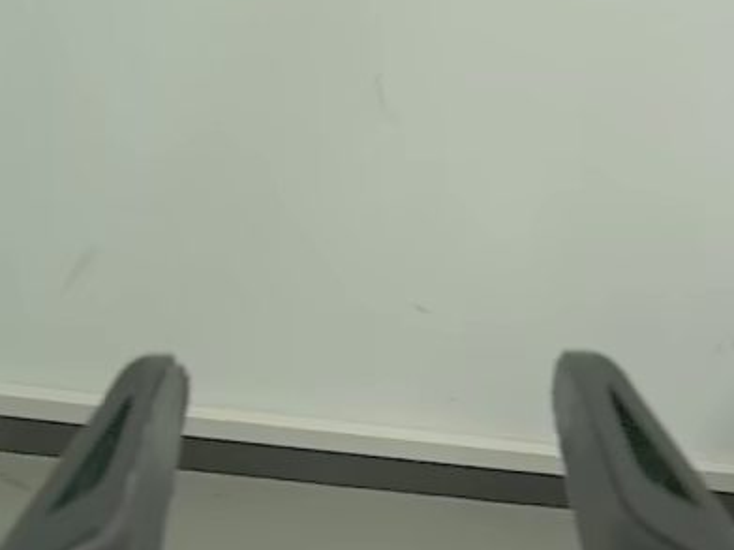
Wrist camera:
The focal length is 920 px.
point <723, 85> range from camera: 68.9 cm.
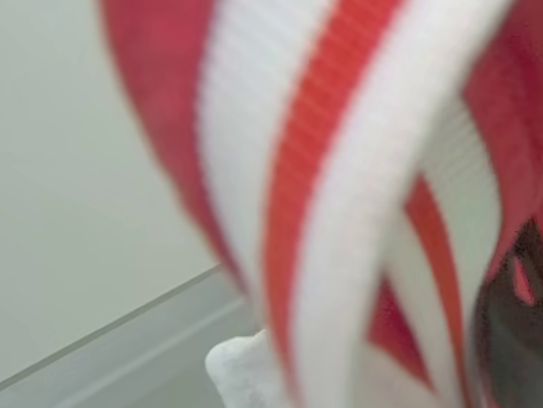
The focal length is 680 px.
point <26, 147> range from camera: 73.1 cm.
